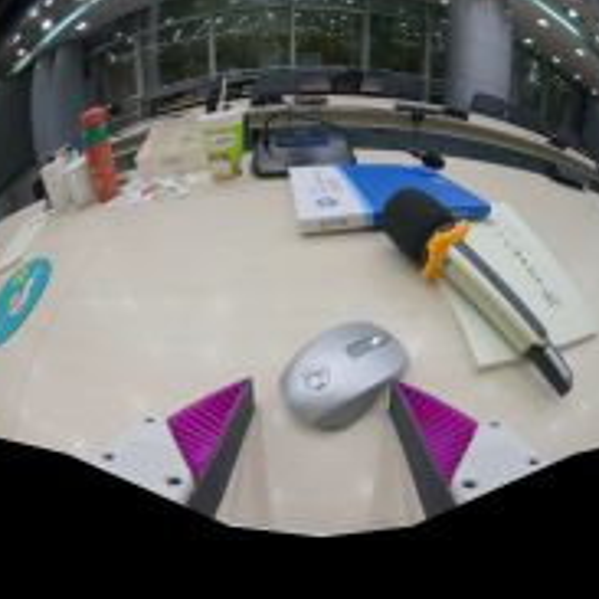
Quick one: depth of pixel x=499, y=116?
Maybe 2116 mm.
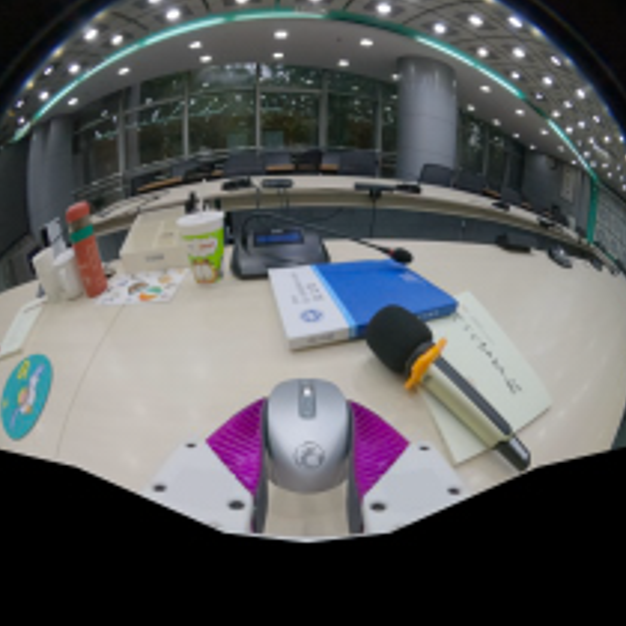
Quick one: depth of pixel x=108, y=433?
Maybe 207 mm.
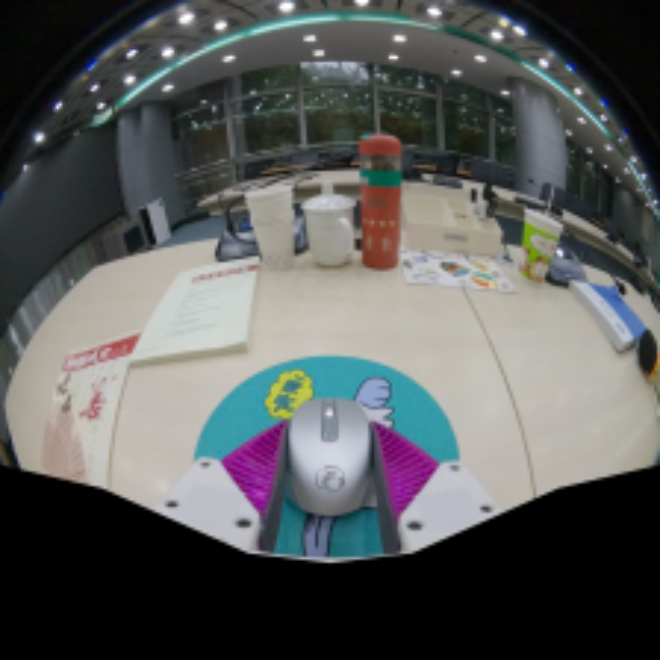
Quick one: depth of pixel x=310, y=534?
Maybe 133 mm.
